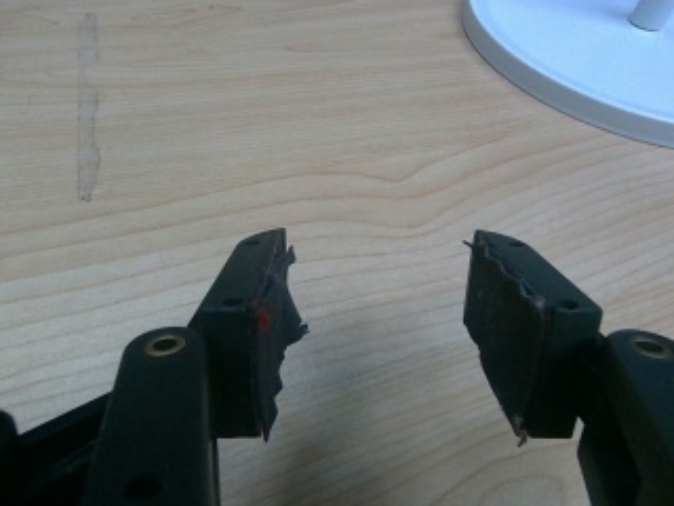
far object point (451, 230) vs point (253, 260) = point (451, 230)
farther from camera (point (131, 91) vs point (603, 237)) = point (131, 91)
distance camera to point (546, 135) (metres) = 0.213
